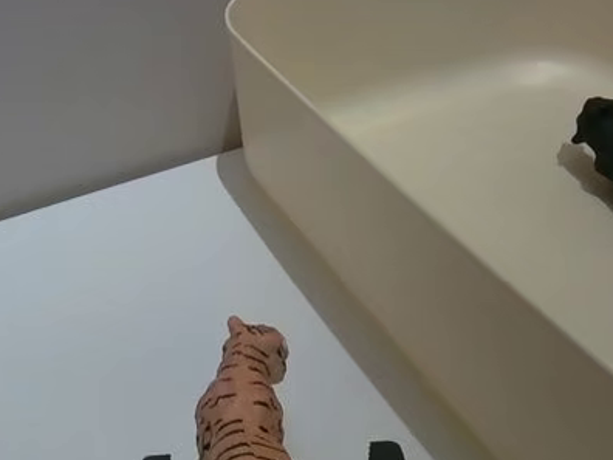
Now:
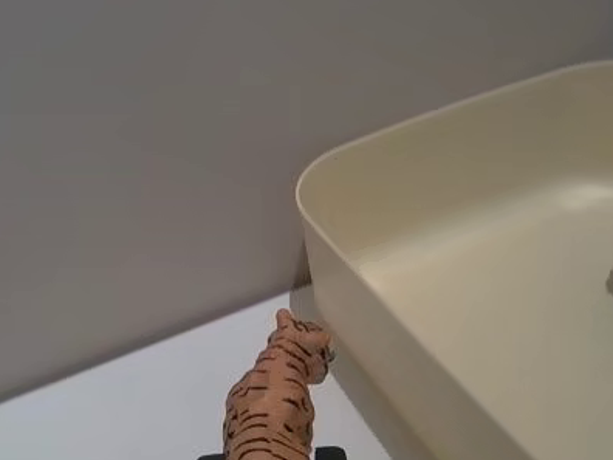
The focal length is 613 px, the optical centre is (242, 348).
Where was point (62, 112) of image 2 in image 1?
out of view
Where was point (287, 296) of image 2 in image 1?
[213, 160]
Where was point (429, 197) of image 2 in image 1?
[375, 55]
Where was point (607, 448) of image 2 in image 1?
[555, 311]
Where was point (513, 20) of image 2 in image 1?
out of view
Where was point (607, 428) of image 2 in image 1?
[555, 293]
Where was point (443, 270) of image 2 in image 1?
[387, 138]
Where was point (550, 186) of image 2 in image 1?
[503, 59]
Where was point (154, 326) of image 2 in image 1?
[59, 183]
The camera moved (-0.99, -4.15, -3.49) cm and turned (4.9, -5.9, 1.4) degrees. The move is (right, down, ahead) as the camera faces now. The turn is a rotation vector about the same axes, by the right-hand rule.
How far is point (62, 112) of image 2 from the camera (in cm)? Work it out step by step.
In image 1: out of view, so can't triangulate
Depth ≈ 26.4 cm
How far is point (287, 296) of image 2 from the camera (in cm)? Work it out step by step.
In image 1: (213, 160)
Lens distortion: small
With the camera's turn undone = (213, 160) rotated by (-4.9, 5.9, -1.4) degrees = (272, 216)
Parallax in y = 216 - 296 = -80 px
Pixels from centre = 216 - 348 = -132 px
Depth = (focal length · move down - pixels from centre · move ahead) / parallax = (613 · (-4.15) - (-132) · (-3.49)) / (-80) = (-2543.95 - 460.68) / (-80) = -3004.63 / (-80) = 37.6 cm
